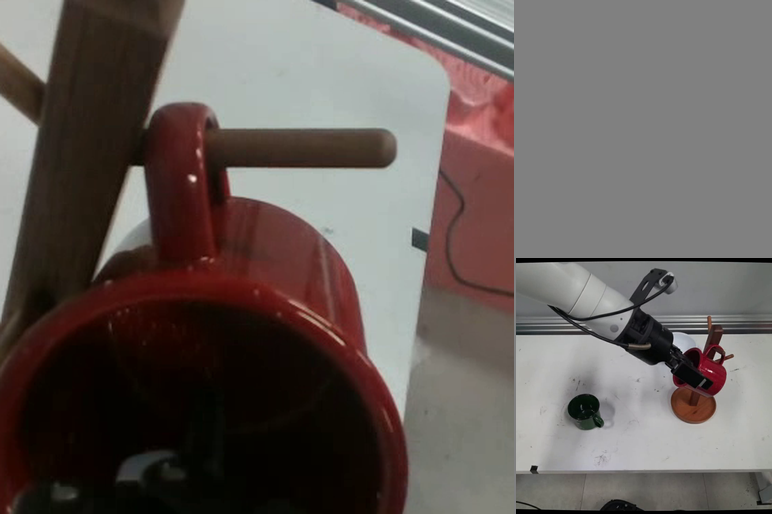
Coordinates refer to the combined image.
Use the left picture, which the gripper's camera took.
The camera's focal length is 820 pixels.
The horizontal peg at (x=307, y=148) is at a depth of 19 cm.
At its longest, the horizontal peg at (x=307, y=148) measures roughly 4 cm.
